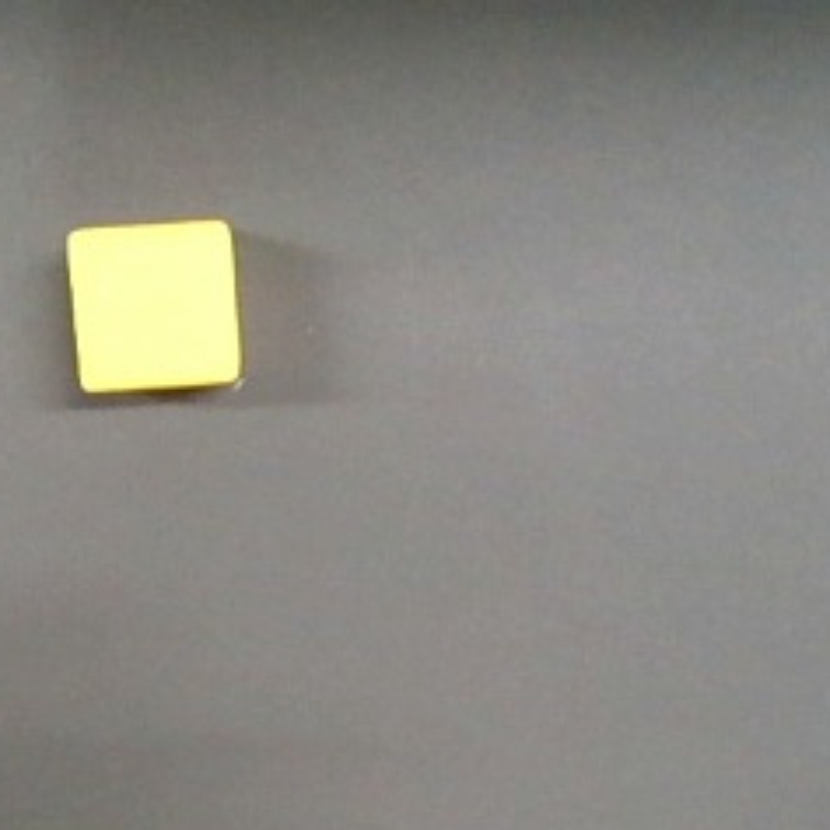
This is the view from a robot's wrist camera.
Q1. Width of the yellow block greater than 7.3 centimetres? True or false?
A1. false

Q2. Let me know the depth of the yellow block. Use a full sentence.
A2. From the look of it, the yellow block is 41.7 centimetres from the camera.

